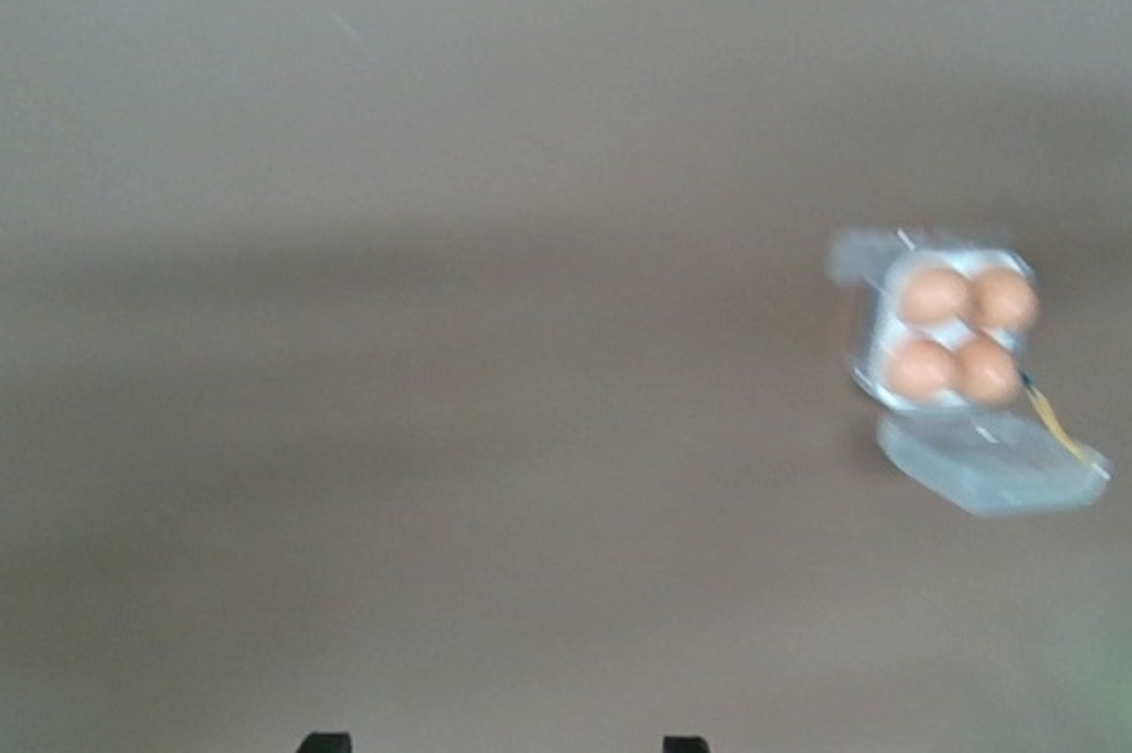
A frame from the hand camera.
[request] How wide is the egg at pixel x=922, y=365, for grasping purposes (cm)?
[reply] Probably around 4.2 cm.
